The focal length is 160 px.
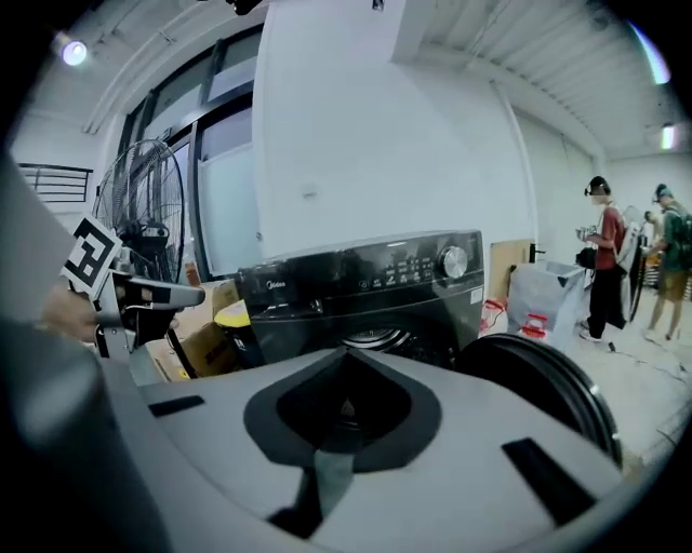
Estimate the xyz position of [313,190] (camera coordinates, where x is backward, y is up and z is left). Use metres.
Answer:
(-1.002, 0.528, 0.236)

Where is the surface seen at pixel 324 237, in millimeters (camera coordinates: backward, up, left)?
(-1058, 222, 158)

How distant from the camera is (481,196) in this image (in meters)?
1.00

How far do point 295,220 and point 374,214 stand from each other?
1.723 ft

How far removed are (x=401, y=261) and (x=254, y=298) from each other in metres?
0.34

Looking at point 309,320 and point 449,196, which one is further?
point 449,196

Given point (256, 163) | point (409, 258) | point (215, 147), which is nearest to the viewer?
point (409, 258)

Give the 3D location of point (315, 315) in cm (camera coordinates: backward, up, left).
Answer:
(-34.1, -9.8, 7.2)

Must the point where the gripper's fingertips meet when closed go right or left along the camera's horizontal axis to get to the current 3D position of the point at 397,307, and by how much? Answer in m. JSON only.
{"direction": "right", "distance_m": 0.109}

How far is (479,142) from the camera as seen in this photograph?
2.962 ft

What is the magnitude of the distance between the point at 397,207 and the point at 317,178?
1.847ft

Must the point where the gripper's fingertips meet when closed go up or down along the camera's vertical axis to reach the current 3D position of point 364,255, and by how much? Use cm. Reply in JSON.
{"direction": "up", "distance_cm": 8.3}

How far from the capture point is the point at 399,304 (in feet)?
1.08

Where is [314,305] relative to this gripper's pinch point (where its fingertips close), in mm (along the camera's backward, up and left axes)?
(-230, -20, 66)

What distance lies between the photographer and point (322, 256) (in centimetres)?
31.8

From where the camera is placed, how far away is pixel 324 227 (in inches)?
41.24

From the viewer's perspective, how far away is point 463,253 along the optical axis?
30.5cm

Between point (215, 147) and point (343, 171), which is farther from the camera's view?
point (215, 147)

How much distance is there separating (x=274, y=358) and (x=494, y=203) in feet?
5.58

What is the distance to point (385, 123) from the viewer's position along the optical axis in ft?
2.95

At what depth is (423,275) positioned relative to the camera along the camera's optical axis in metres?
0.32

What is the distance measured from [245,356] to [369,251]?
111.9 cm

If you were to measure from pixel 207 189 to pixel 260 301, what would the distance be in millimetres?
1839

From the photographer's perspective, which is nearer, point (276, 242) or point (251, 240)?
point (276, 242)

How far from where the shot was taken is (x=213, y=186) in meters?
1.28

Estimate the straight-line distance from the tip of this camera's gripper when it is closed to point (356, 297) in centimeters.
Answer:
22.3

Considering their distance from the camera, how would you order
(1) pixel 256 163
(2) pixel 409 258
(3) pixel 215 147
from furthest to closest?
1. (3) pixel 215 147
2. (1) pixel 256 163
3. (2) pixel 409 258
